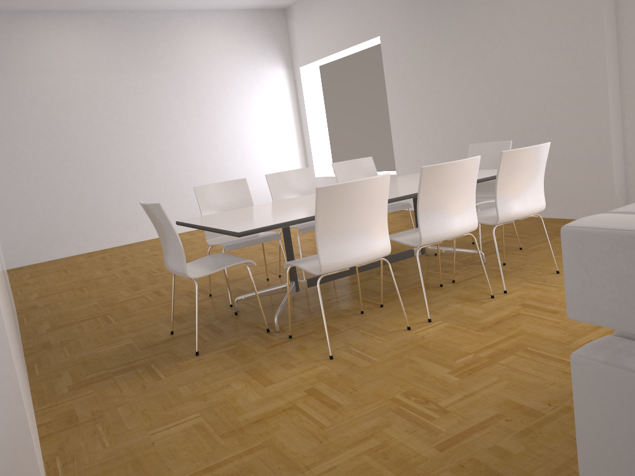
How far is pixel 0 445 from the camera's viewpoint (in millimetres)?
1724

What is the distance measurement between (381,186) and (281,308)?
44.3 inches

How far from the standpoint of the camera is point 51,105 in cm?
789

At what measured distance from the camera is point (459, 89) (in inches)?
259

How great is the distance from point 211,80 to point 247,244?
18.3 ft

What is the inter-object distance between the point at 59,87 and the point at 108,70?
2.43ft

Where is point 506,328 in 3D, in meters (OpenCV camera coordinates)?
(1.04, 0.56, 3.02)

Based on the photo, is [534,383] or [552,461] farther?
[534,383]

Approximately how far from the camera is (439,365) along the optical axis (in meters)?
2.67

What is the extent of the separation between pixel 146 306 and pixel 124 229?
167 inches

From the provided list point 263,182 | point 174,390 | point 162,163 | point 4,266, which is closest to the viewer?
point 174,390

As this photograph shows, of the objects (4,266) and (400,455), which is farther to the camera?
(4,266)

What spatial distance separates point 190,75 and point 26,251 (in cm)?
364

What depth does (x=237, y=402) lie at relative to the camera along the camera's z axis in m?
2.59

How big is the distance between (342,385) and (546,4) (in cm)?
457

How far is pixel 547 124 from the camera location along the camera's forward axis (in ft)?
18.5

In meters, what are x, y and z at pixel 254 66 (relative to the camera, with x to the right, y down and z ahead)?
(-1.08, -2.75, 9.43)

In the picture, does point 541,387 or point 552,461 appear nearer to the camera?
point 552,461

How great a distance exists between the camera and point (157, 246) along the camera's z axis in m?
7.89

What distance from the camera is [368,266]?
4.23m

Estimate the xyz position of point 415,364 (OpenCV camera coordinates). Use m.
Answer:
(0.48, 0.69, 2.72)

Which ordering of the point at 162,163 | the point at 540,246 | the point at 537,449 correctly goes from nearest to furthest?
the point at 537,449 < the point at 540,246 < the point at 162,163

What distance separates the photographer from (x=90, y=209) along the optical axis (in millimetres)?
8245
